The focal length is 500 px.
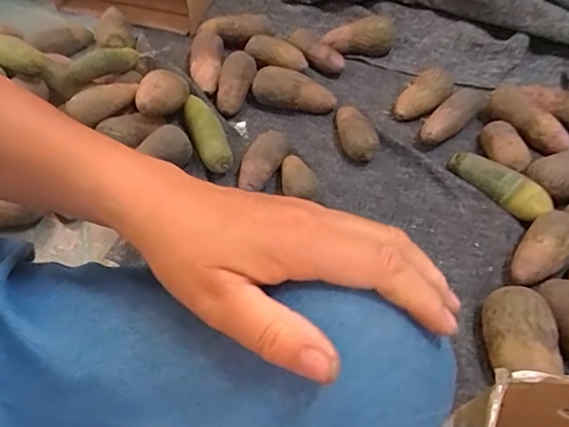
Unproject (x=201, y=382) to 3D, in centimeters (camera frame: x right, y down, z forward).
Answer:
(-3.6, 7.4, 21.6)

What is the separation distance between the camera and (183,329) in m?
0.226

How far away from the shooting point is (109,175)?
0.249m

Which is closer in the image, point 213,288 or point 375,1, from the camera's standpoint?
point 213,288

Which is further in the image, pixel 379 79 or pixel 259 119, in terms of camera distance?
pixel 379 79

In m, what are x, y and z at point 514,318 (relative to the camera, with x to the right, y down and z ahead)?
(0.312, 0.143, 0.708)

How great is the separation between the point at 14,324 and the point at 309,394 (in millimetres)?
171

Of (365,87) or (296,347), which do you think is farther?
(365,87)

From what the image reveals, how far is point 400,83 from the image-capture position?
3.616ft

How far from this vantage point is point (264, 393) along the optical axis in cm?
20.4

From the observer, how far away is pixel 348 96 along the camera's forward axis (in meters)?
1.081

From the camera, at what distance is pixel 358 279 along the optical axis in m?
0.209

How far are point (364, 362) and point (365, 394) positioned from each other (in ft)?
0.040

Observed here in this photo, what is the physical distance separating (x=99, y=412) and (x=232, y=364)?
3.18 inches

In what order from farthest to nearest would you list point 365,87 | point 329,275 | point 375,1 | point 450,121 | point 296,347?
1. point 375,1
2. point 365,87
3. point 450,121
4. point 329,275
5. point 296,347

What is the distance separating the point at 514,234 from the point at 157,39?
0.881 m

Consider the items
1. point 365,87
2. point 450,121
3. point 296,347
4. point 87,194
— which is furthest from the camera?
point 365,87

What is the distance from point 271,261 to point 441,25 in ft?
3.984

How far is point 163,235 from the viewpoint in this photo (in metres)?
0.219

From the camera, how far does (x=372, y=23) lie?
1107mm

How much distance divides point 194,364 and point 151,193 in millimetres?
82

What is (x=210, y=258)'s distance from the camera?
20.5 cm

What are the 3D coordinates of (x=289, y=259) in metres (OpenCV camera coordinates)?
(0.002, 0.019, 0.207)
